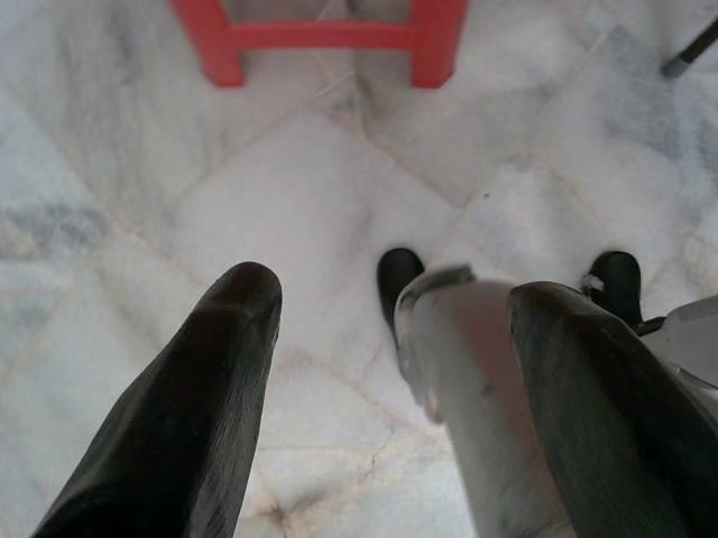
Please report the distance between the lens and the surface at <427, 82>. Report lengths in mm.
612
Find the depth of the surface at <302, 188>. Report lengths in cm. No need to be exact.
63
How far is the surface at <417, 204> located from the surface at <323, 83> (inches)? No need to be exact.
8
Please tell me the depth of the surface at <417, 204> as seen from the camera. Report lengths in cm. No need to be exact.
63
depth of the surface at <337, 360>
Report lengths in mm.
641
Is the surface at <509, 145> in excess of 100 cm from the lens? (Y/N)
N
